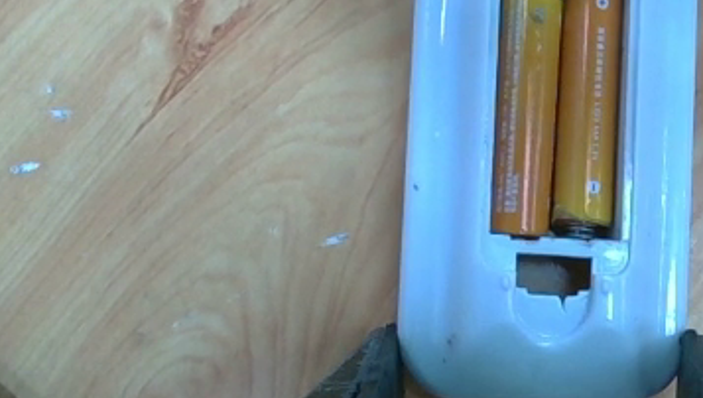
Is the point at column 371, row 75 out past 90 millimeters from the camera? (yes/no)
Yes.
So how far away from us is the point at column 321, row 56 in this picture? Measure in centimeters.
16.1 centimeters.
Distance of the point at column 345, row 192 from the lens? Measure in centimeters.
15.9 centimeters.
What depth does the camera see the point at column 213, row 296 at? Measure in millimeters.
159 millimeters.
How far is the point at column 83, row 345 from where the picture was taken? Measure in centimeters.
16.1 centimeters.
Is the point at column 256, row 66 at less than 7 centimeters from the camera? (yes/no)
No.
